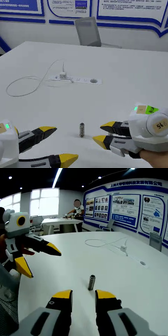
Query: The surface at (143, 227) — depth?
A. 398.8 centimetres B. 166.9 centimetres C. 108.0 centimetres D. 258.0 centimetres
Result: B. 166.9 centimetres
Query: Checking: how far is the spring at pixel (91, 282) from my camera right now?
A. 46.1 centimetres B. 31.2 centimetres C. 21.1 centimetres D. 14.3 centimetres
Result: C. 21.1 centimetres
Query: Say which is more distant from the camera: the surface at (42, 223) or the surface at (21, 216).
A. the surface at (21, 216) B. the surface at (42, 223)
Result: B. the surface at (42, 223)
